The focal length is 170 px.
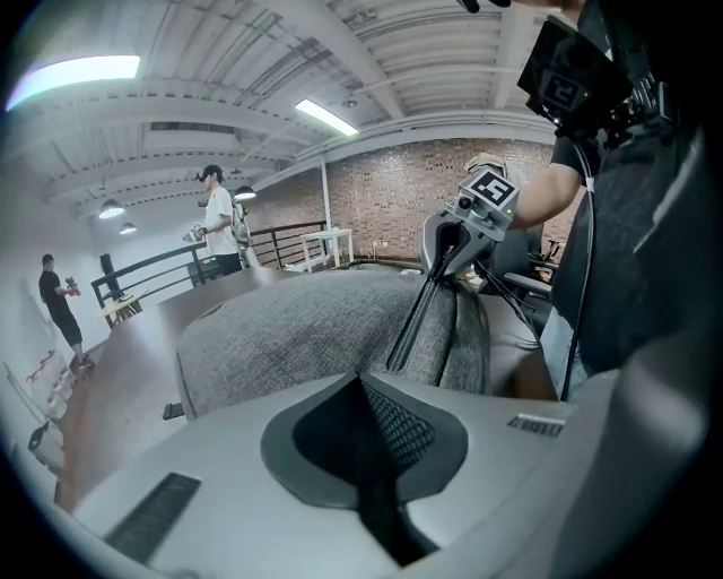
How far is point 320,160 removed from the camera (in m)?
3.447

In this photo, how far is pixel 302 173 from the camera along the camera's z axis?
12.637ft

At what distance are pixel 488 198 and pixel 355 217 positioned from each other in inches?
152.52

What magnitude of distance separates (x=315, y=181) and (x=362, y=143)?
1.451 meters

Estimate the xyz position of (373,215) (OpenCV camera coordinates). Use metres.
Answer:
(0.378, -1.562, 3.565)

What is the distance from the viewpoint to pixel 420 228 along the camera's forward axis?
125.69 inches

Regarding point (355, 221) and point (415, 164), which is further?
point (355, 221)

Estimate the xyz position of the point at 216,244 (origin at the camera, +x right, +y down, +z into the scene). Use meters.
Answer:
(-1.300, -0.387, 1.301)

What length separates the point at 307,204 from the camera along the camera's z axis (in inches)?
162.61

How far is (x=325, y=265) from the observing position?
374.1 cm

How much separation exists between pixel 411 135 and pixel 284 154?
2.874 meters

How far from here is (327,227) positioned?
408.1 cm

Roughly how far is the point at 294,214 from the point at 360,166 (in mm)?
2275

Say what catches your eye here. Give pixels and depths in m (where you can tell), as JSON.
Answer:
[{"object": "zipper", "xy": [412, 329]}, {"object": "black railing", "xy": [157, 271]}, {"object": "brick wall", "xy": [395, 191], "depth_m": 3.146}]

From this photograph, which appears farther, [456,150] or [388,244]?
[388,244]

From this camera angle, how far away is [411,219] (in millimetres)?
3210

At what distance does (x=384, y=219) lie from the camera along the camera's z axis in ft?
11.421

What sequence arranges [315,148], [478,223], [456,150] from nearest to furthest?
[478,223]
[456,150]
[315,148]
